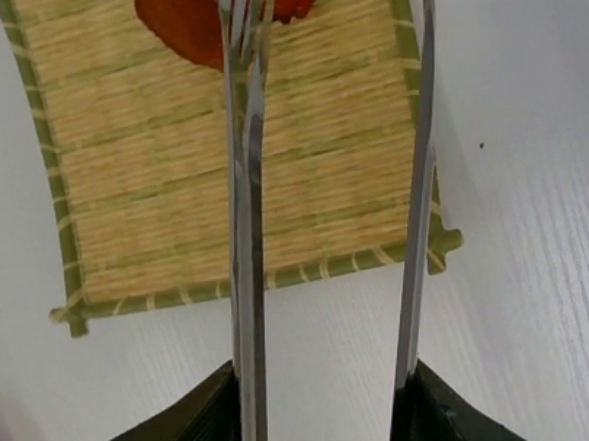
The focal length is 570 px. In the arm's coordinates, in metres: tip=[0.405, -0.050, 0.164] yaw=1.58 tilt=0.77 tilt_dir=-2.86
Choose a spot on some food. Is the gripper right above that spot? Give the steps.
Food: pixel (178, 12)
Spot straight below the gripper: (398, 290)
Error right in the picture ≈ -0.107 m
Error up in the picture ≈ 0.133 m
Picture right, in the arm's axes = (cos(yaw), sin(yaw)) = (cos(1.58), sin(1.58)) = (-0.009, 1.000)
Picture up, in the arm's axes = (-sin(yaw), cos(yaw)) = (-1.000, -0.009)
Move = error right · picture right + error up · picture up = -0.107 · (-0.009, 1.000) + 0.133 · (-1.000, -0.009) = (-0.132, -0.108) m
Target = tip + move = (0.405, -0.050) + (-0.132, -0.108) = (0.273, -0.158) m
Length of the move = √((-0.132)² + (-0.108)²) = 0.171 m
Lined up (within 0.02 m)? 0.171 ≥ 0.02, so no
